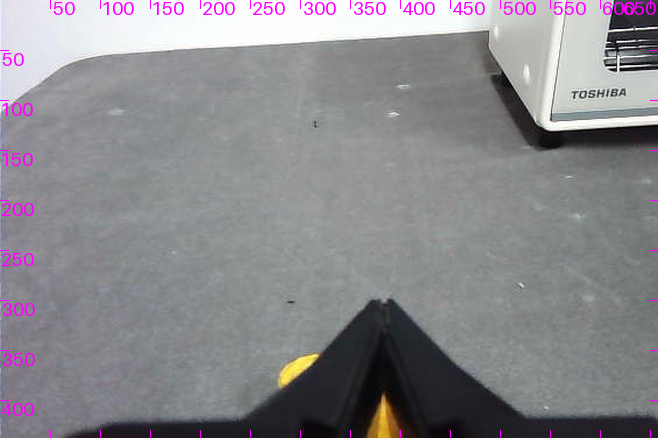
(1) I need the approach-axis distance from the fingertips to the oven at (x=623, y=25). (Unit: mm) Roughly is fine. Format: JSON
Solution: {"value_mm": 282}
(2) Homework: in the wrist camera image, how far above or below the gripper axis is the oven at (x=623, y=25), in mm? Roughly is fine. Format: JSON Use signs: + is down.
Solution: {"down_mm": -63}
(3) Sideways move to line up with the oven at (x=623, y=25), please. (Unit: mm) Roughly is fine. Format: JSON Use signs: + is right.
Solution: {"right_mm": 165}
